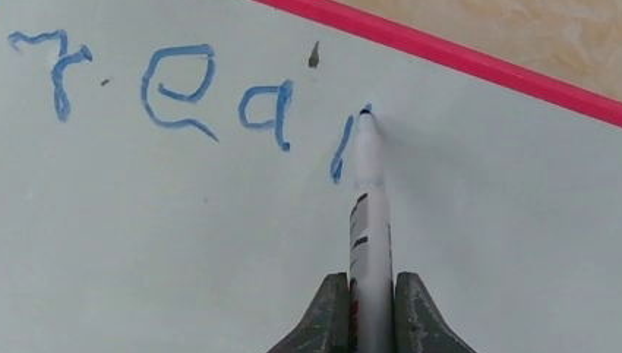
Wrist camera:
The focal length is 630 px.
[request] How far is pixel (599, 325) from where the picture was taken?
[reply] ~21.2 cm
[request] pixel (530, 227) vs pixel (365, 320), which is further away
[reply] Pixel (530, 227)
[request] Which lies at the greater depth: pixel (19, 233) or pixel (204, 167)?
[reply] Pixel (19, 233)
